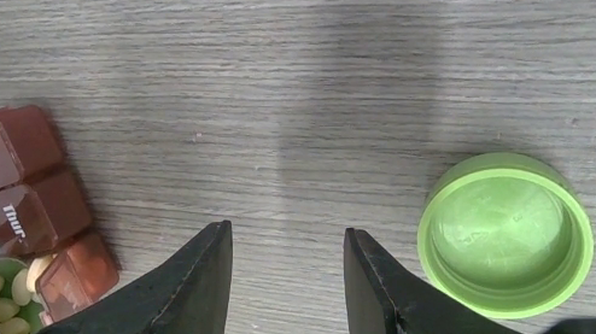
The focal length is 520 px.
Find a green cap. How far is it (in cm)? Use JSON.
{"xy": [506, 232], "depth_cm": 16.6}
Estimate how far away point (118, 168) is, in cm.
21.3
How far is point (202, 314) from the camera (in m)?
0.11
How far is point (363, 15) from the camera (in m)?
0.16
